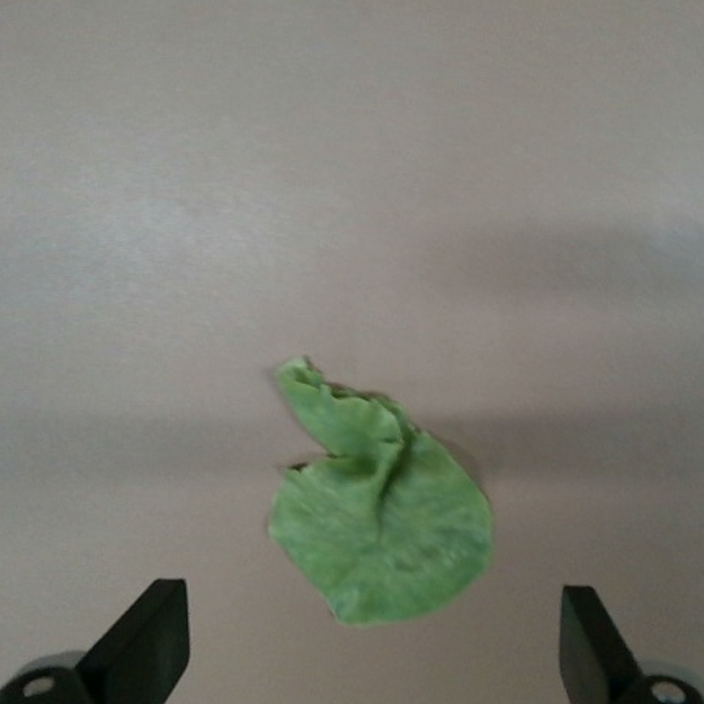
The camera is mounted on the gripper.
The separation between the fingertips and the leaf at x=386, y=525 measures 15.5 cm.
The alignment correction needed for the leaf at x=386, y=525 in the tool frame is 0.4 cm to the left and 2.6 cm down.
